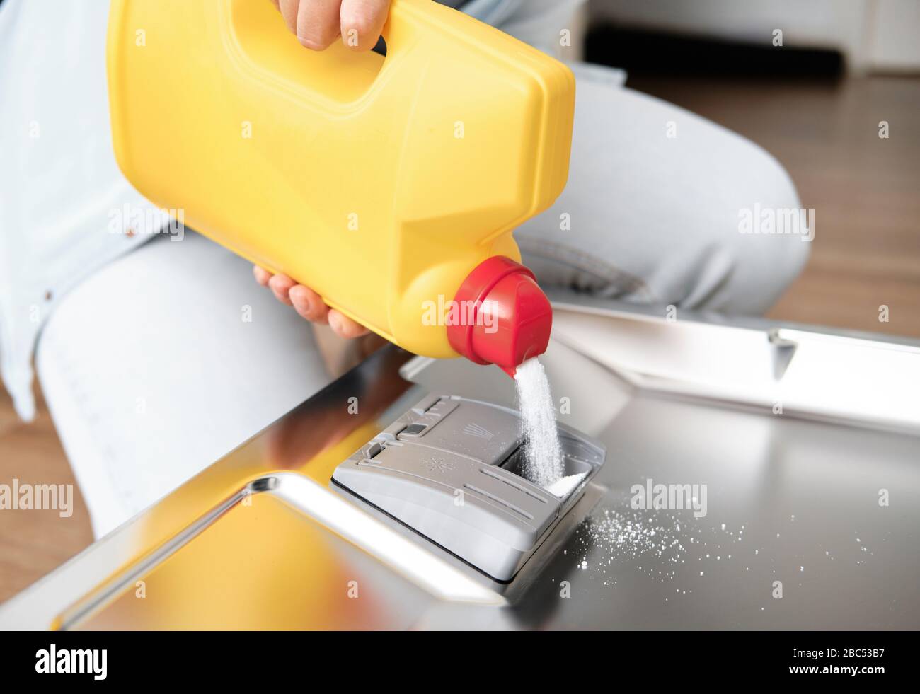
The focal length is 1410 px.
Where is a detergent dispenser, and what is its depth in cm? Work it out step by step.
Position in the image: (468, 482)
Edge pixels: (349, 458), (577, 502)
Size in pixels = sqrt((577 - 349)^2 + (502 - 458)^2) = 232 px
Real size ≈ 13.7 cm
Distance = focal length * real size / size in pixels = 1410 * 13.7 / 232 = 83.3 cm
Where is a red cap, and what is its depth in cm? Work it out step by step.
Position in the image: (502, 315)
Edge pixels: (502, 255), (502, 368)
Size in pixels = 368 - 255 = 113 px
Real size ≈ 6.4 cm
Distance = focal length * real size / size in pixels = 1410 * 6.4 / 113 = 79.9 cm
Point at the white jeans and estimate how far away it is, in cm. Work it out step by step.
Position in the image: (235, 373)
Edge pixels: (52, 406), (781, 169)
Size in pixels = sqrt((781 - 52)^2 + (406 - 169)^2) = 767 px
Real size ≈ 58.7 cm
Distance = focal length * real size / size in pixels = 1410 * 58.7 / 767 = 107.9 cm
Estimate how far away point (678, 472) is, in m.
0.897
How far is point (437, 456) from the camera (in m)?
0.848
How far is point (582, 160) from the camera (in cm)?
114.1
